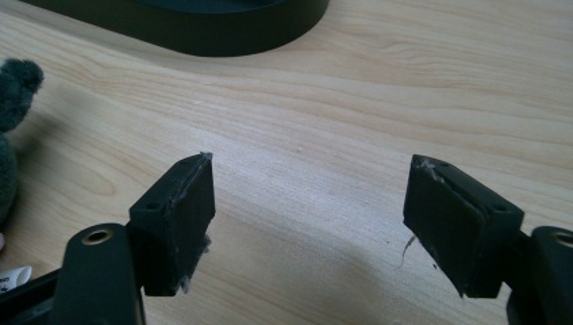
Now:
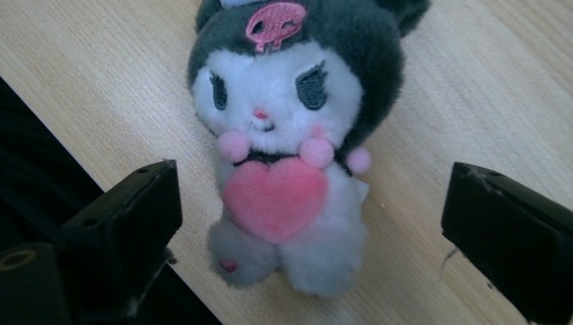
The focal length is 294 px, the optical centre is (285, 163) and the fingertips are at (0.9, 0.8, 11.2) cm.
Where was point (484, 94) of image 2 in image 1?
[145, 154]
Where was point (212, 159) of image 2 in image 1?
out of view
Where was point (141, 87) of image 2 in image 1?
out of view
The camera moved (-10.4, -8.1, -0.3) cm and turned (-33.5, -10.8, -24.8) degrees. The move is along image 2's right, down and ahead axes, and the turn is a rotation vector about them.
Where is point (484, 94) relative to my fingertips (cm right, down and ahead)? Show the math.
Match in image 1: (145, 154)
Lens distortion: small
With the camera's turn undone = (145, 154) rotated by (33.5, 10.8, 24.8) degrees = (241, -96)
Shift in x = 241 − 484 = -243 px
Pixels from centre = 241 − 285 = -44 px
Depth = (focal length × move right − pixels from centre × move ahead) ÷ shift = (294 × (-10.4) − (-44) × (-0.3)) ÷ (-243) = (-3057.6 − 13.2) ÷ (-243) = -3070.8 ÷ (-243) = 12.6 cm
Right of the camera = (x − centre x) × depth ÷ focal length = (484 − 285) × 12.6 ÷ 294 = 8.5 cm
Down from the camera = (y − centre y) × depth ÷ focal length = (94 − 163) × 12.6 ÷ 294 = -3.0 cm
Offset = (right, down, depth) − fingertips = (8.5, -3.0, 12.6) − (0.9, 0.8, 11.2) = (7.6, -3.8, 1.4) cm
Between the fingers? no
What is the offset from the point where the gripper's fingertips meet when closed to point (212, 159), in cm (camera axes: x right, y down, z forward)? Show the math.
Match in image 1: out of view, so can't triangulate
Depth ≈ 13.6 cm
Right of the camera = (x − centre x) × depth ÷ focal length = (212 − 285) × 13.6 ÷ 294 = -3.4 cm
Down from the camera = (y − centre y) × depth ÷ focal length = (159 − 163) × 13.6 ÷ 294 = -0.2 cm
Offset = (right, down, depth) − fingertips = (-3.4, -0.2, 13.6) − (0.9, 0.8, 11.2) = (-4.3, -1.0, 2.4) cm
Between the fingers? no
